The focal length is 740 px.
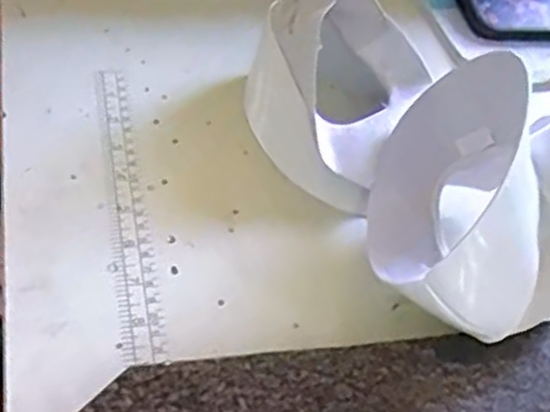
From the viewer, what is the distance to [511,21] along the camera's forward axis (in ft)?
2.046

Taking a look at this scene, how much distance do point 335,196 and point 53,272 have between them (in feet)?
0.560

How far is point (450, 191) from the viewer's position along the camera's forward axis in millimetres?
433

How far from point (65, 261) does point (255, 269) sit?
0.103 meters

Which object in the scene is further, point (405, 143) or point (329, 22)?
point (329, 22)

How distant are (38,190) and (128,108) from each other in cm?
9.2

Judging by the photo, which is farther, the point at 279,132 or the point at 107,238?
the point at 279,132

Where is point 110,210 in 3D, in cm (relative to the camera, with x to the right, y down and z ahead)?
(-9.4, 0.3, 42.2)

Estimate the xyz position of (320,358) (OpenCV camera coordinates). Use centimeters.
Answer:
(2.2, 7.4, 36.1)

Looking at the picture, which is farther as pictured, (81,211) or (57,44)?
(57,44)

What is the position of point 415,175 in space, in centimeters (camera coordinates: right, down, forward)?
(8.4, -1.8, 44.3)

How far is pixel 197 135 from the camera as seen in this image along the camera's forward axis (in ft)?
1.563

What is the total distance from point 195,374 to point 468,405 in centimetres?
13.2

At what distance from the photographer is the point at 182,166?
17.97 inches

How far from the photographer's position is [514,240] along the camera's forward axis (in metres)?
0.356

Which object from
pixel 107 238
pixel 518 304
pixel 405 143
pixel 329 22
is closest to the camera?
pixel 518 304

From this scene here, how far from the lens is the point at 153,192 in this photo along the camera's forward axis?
1.433 feet

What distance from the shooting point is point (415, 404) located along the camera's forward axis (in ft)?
1.165

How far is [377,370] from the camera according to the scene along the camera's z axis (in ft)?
1.192

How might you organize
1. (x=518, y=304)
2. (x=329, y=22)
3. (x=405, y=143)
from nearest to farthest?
(x=518, y=304) < (x=405, y=143) < (x=329, y=22)

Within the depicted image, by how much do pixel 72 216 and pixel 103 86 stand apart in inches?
4.52

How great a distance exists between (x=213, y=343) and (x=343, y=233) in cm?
11.0

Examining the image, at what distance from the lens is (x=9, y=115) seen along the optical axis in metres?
0.462
